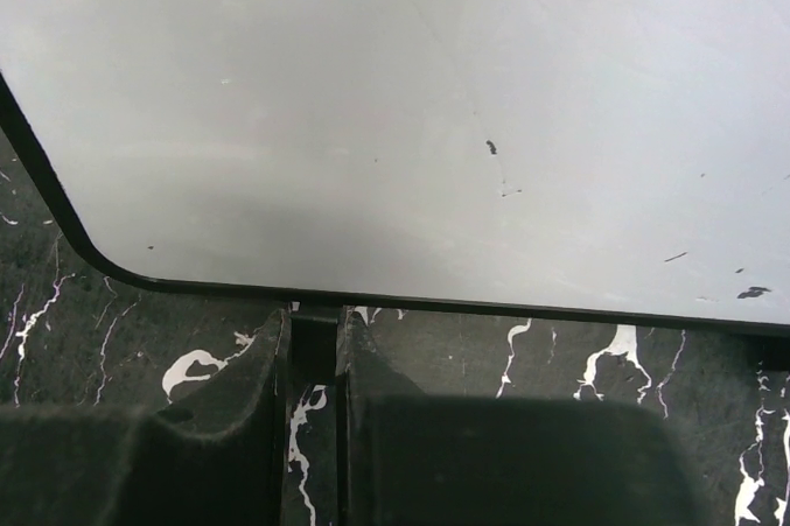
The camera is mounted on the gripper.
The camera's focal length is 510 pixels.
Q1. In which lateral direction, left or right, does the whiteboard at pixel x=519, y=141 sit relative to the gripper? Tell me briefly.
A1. To grasp the whiteboard at pixel x=519, y=141, the jaws have to slide right.

